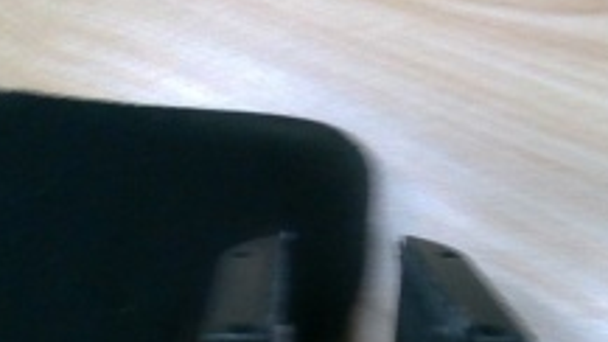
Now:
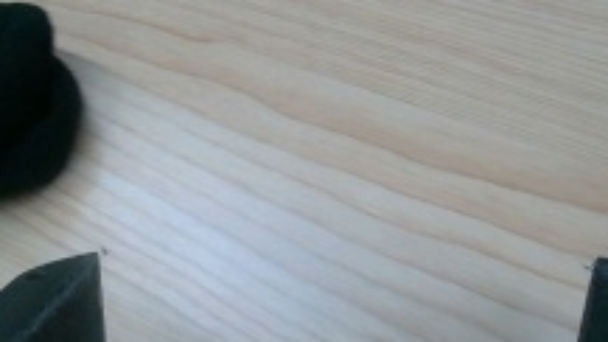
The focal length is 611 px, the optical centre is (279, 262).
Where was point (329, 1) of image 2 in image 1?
[601, 243]
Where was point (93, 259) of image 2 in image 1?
on the gripper
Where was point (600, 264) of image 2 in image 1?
on the gripper
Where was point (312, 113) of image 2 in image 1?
out of view
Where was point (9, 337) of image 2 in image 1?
on the gripper
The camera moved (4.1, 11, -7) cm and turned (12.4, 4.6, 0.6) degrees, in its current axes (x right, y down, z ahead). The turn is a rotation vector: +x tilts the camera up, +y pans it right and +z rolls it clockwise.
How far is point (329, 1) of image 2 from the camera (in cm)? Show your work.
Match in image 1: (601, 243)
Lens distortion: small
With the camera's turn undone = (601, 243) rotated by (-12.4, -4.6, -0.6) degrees = (546, 372)
Parallax in y = 372 - 1 = 371 px
Pixels from centre = 372 - 262 = 110 px
Depth = (focal length * move down - pixels from centre * move ahead) / parallax = (611 * 11 - 110 * (-7)) / 371 = (6721 - (-770)) / 371 = 7491 / 371 = 20.2 cm
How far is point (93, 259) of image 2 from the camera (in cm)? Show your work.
Match in image 1: it moves with the camera, so can't triangulate
Depth ≈ 9.6 cm
